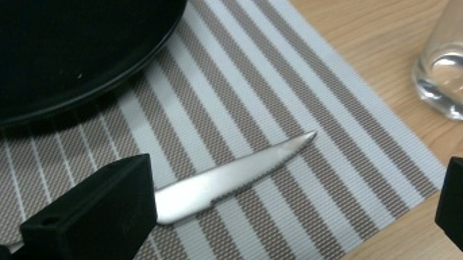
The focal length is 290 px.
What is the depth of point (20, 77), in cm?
17.8
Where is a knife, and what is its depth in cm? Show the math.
Pixel: (192, 194)
Endpoints: (230, 163), (241, 189)
Apparent size = √((241 - 230)² + (189 - 163)²) = 28 px
Physical size ≈ 1.6 cm
Distance = focal length · physical size / apparent size = 290 · 1.6 / 28 = 16.6 cm
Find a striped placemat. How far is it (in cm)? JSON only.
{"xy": [247, 84], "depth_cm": 19.5}
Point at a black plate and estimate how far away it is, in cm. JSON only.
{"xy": [69, 43], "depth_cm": 19.5}
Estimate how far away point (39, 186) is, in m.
0.154
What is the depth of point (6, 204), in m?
0.149
